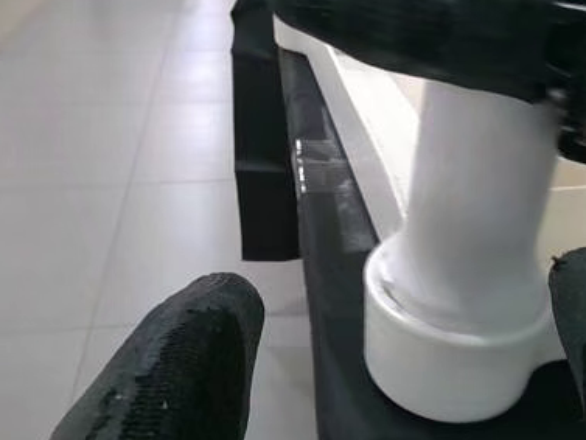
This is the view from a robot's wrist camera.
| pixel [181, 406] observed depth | 3 inches |
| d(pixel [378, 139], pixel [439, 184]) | 5 inches |
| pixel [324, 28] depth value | 5 inches |
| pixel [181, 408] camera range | 3 inches |
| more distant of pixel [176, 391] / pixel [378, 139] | Pixel [378, 139] |
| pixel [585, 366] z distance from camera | 3 inches |
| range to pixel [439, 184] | 6 inches |
